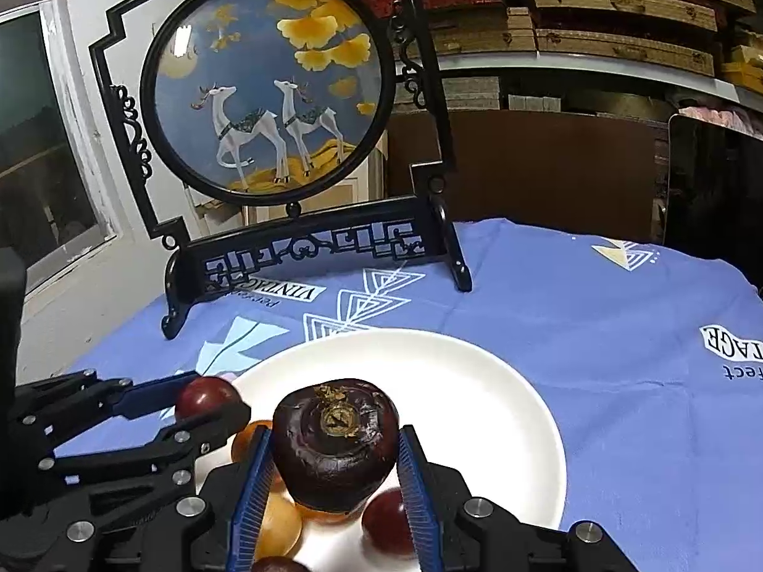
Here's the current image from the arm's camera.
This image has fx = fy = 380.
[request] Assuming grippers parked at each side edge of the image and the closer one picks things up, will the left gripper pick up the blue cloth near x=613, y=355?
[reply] No
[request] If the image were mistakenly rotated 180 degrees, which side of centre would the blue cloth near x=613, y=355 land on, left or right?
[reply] Left
